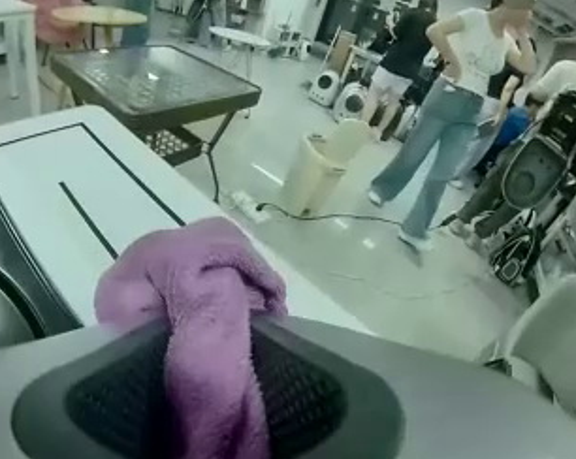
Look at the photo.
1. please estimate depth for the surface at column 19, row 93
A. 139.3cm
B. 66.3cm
A.
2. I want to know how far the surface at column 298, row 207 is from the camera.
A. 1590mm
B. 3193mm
A.
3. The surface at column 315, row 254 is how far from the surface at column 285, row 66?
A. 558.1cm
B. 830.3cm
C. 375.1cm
C.
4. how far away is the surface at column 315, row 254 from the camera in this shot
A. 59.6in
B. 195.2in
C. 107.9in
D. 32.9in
A.
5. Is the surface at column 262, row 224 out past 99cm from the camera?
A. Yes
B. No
A.
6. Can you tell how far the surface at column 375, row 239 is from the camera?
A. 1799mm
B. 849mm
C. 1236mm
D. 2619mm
A.
